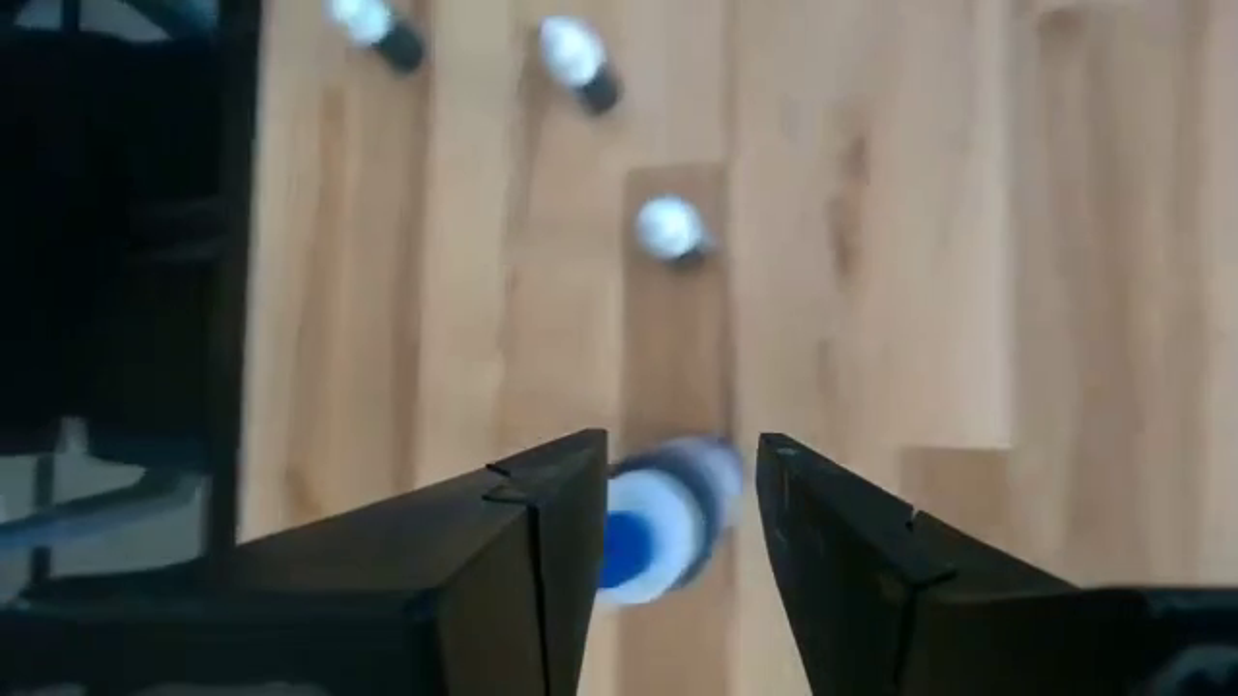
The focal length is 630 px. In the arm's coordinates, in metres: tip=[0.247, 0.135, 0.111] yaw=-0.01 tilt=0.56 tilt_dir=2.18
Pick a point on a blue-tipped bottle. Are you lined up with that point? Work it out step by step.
Blue-tipped bottle: pixel (677, 484)
Where the gripper would land: (778, 432)
Offset right in the image ≈ -0.012 m
Offset up in the image ≈ -0.008 m
Image right, in the arm's axes = (cos(yaw), sin(yaw)) = (cos(-0.01), sin(-0.01)) = (1.000, -0.010)
Image up, in the arm's axes = (-sin(yaw), cos(yaw)) = (0.010, 1.000)
Move = offset right × image right + offset up × image up = -0.012 × (1.000, -0.010) + (-0.008) × (0.010, 1.000) = (-0.012, -0.008) m
Goal = tip + move = (0.247, 0.135) + (-0.012, -0.008) = (0.235, 0.127) m
Length of the move = √((-0.012)² + (-0.008)²) = 0.014 m
Lined up (within 0.02 m)? 0.014 < 0.02, so yes
